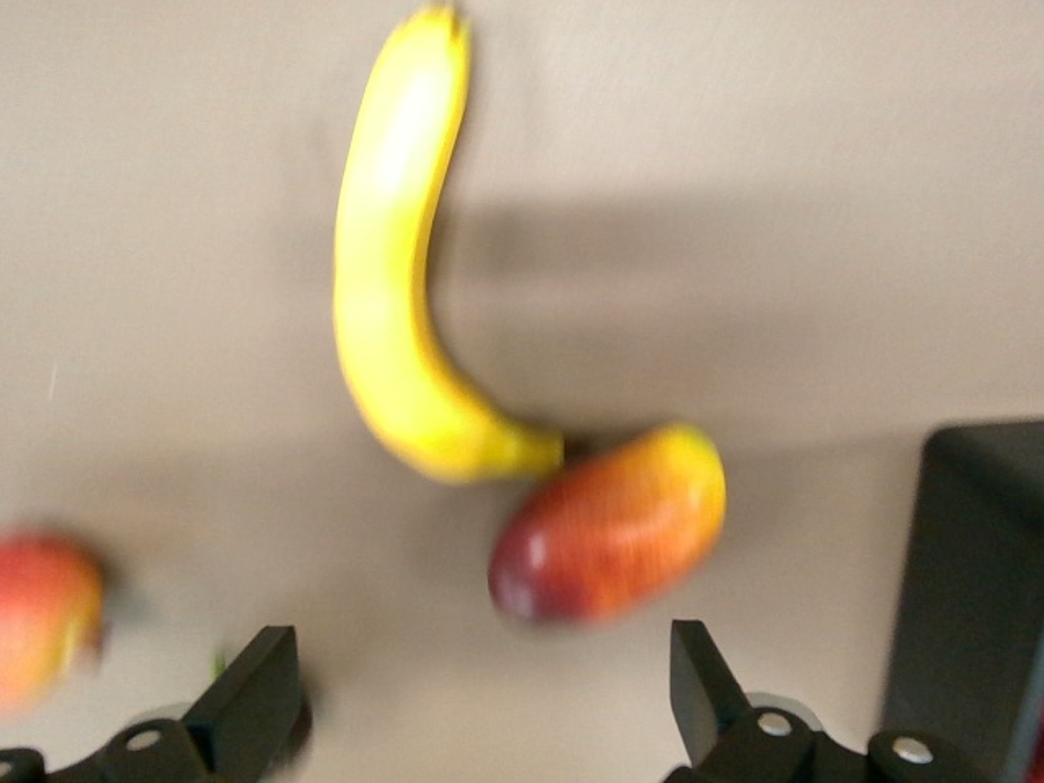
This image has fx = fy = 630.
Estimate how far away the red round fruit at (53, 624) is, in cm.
31.1
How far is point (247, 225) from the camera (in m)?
0.27
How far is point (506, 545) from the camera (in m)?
0.28
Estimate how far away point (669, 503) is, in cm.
25.9
